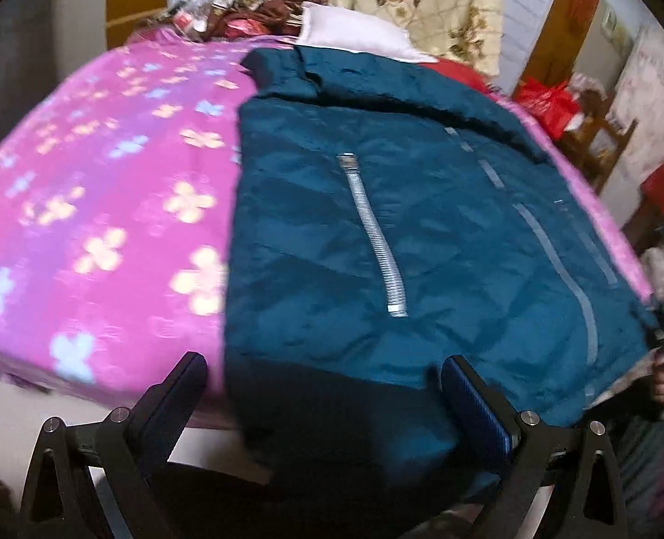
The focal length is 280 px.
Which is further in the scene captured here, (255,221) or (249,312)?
(255,221)

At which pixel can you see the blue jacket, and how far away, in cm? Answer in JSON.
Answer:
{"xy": [419, 266], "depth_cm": 16.5}

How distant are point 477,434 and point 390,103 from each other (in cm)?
33.7

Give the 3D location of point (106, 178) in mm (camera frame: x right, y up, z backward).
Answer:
(-196, 83, -179)

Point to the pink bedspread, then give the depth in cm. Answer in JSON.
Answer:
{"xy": [98, 220], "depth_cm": 15.4}

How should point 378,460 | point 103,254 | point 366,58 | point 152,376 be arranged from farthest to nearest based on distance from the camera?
point 366,58, point 103,254, point 152,376, point 378,460

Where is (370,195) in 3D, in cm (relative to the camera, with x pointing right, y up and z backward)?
(2.8, 5.4, -20.0)

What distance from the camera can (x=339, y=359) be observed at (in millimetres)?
123

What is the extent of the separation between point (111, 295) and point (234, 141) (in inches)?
7.06

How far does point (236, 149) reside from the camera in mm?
231

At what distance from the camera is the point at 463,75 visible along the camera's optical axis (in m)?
0.692

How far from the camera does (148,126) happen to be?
23.6cm

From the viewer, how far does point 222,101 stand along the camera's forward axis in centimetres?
29.3

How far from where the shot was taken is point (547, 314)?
0.519 ft

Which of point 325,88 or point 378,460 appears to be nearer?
point 378,460

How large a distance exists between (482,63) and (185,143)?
114.5cm

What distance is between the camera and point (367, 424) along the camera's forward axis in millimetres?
103

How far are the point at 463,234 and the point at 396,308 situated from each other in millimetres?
89

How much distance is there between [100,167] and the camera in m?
0.185
